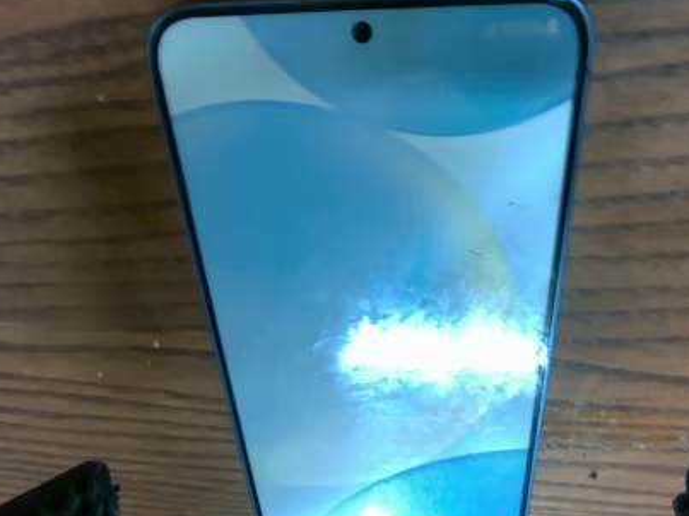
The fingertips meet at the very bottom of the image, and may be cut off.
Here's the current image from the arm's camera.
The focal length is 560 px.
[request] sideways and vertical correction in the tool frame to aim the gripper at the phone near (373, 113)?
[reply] Left: 1 mm; up: 58 mm.
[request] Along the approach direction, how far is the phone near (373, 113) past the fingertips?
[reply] Approx. 33 mm.
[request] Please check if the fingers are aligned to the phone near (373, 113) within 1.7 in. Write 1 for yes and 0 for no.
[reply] 0
